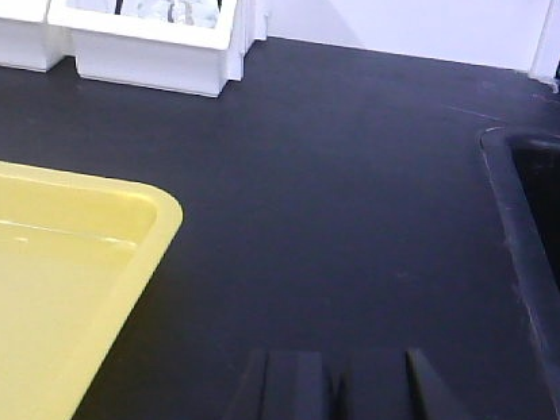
**For point 142,7 and point 374,292, whose distance to the camera is larger?**
Point 142,7

**Point 271,203 to point 141,417, how far?**
20.2 cm

**Distance of point 141,417 from the lens?**
29.7 cm

**Please report the distance between the lens and point 271,203.**
46.7 cm

**Tell me the distance from the viewpoint to point 208,353.**
33.4 cm

**How far does the camera sit from point 544,382?**
33.3 cm

**does point 18,384 sit further than 20 cm away from the lens
(Y/N)**
Y

